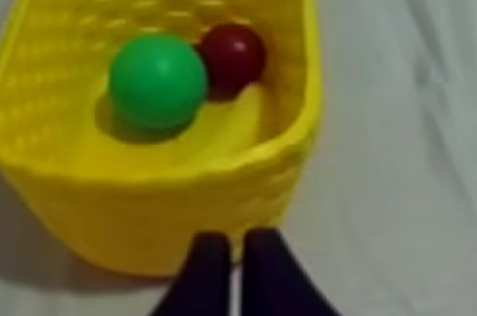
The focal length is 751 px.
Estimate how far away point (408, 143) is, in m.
0.491
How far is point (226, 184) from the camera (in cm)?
36.5
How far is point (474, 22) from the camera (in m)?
0.575
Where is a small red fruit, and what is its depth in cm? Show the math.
Position in the image: (233, 56)
Edge pixels: (225, 24), (242, 90)
Span in the image = √((242 − 225)² + (90 − 24)²) = 68 px
True span ≈ 4.8 cm
Depth = focal length × true span / span in the image = 751 × 4.8 / 68 = 53.0 cm
